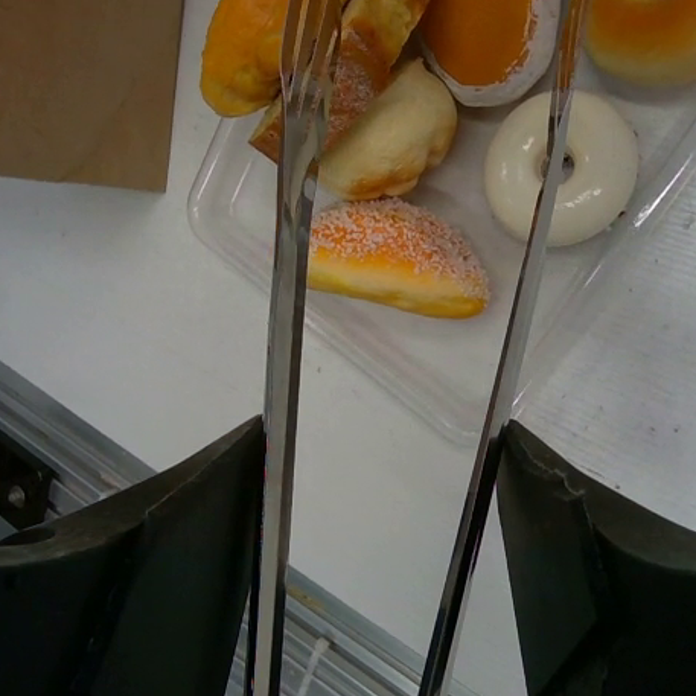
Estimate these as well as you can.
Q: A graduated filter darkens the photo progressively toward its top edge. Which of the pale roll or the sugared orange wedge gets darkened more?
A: the pale roll
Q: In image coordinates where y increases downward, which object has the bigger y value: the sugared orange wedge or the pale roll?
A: the sugared orange wedge
